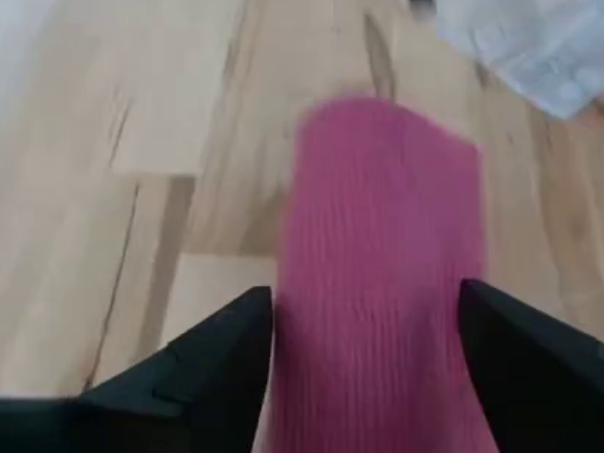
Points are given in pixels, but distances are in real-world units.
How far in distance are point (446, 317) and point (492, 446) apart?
3.3cm

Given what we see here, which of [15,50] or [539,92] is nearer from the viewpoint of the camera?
[539,92]

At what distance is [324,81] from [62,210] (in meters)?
0.11

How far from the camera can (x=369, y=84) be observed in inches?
7.42

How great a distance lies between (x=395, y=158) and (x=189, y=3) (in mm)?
147

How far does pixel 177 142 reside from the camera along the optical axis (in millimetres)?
180

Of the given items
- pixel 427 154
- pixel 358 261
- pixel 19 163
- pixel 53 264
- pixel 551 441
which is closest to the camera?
pixel 551 441

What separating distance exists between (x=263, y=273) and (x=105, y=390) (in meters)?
0.09

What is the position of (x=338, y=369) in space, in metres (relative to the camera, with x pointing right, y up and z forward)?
(0.008, -0.030, 0.101)

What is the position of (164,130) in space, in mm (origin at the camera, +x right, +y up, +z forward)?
(-52, 36, 183)

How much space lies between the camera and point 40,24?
21.9 cm

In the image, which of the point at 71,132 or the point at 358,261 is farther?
the point at 71,132

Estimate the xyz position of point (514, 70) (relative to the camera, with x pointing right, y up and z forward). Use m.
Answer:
(0.086, 0.063, 0.188)

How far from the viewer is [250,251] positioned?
155mm

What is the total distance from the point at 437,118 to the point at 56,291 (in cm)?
14.4

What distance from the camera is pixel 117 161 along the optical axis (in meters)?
0.18

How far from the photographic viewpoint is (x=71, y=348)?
14.3 cm

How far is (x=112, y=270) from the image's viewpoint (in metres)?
0.15

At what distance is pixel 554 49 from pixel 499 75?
2.9 cm

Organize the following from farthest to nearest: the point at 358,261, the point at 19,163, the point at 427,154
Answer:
the point at 19,163, the point at 427,154, the point at 358,261

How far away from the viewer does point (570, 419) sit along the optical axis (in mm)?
64

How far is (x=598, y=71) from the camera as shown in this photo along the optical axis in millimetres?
185
